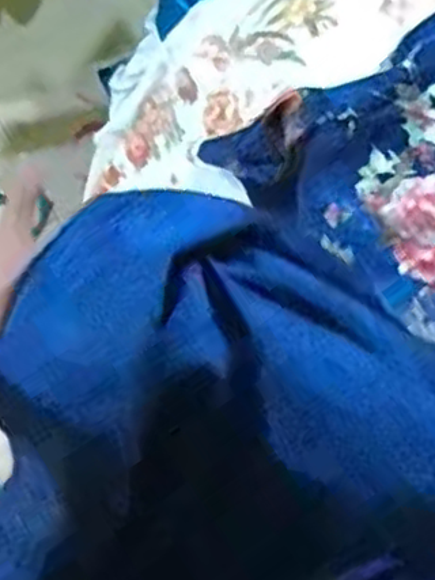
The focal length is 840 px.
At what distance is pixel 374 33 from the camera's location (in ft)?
2.907

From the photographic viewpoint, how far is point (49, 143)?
61.62 inches

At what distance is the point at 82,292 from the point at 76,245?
0.030 m

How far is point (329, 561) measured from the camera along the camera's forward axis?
61.7 cm

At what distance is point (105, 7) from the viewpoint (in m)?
1.823

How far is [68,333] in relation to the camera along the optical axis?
1.550 feet

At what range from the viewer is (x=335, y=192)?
69.8 centimetres

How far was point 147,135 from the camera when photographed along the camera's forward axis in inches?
40.89

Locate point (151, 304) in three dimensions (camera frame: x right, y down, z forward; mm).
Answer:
(-38, 9, 473)

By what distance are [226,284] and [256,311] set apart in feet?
0.080

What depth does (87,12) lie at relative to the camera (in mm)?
1797

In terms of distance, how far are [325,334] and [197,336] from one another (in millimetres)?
78

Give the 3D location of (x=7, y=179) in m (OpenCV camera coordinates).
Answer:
(-0.395, -0.206, 1.545)

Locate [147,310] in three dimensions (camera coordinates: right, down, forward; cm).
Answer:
(-4.0, 1.2, 47.3)

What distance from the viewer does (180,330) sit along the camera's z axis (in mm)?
477

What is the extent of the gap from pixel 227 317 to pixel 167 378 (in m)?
0.050
